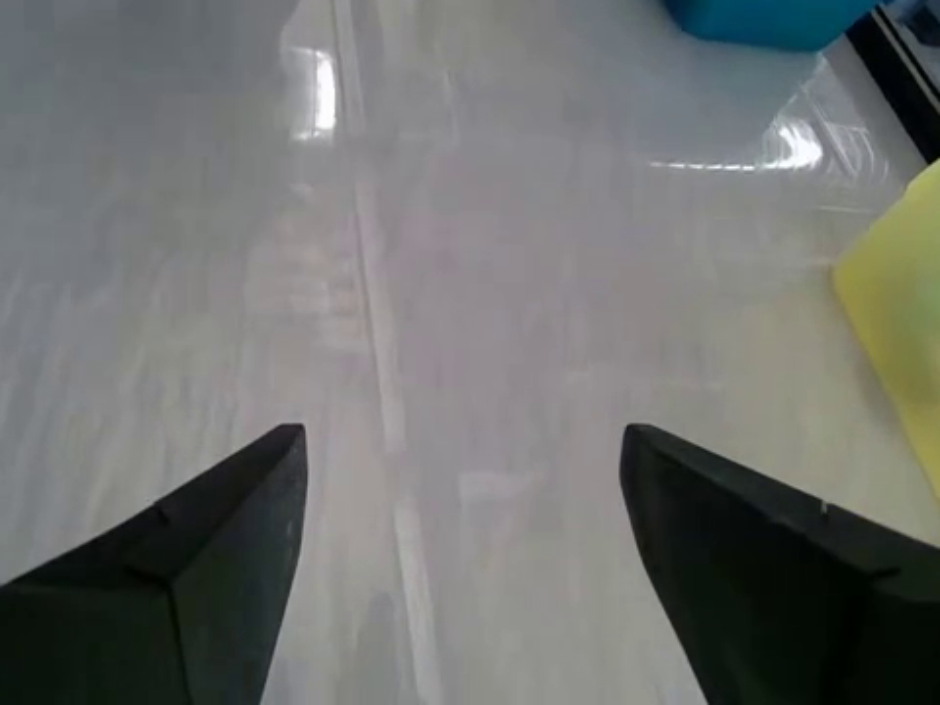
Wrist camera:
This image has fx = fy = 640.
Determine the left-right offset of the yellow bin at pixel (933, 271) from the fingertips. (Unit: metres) right by 0.198 metres
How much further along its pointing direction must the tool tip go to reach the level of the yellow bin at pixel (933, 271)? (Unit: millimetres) 143 millimetres
